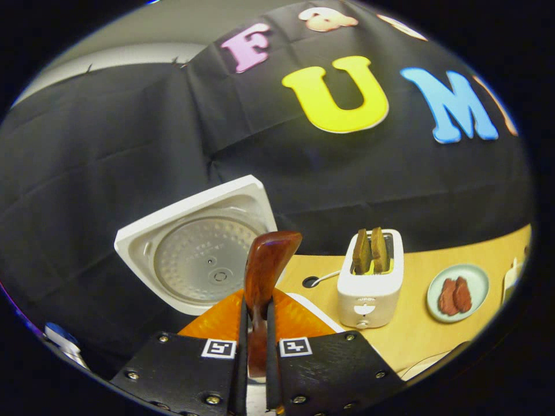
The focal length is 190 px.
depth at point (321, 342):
6.2 centimetres.
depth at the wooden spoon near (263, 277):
9.6 centimetres.
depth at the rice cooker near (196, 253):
25.4 centimetres.
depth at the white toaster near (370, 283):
27.2 centimetres.
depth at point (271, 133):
64.1 centimetres.
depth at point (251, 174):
74.2 centimetres.
